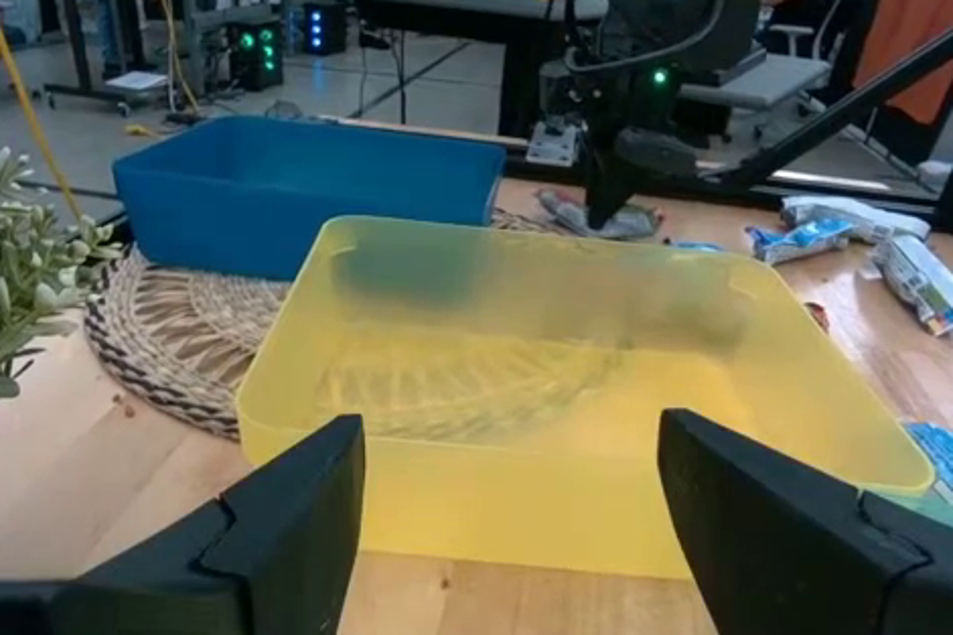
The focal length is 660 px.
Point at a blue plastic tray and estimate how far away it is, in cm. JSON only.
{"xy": [232, 191], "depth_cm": 42.4}
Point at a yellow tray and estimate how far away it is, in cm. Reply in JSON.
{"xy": [511, 343], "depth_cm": 41.3}
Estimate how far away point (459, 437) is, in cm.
33.5
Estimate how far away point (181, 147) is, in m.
0.517
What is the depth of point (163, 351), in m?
0.375
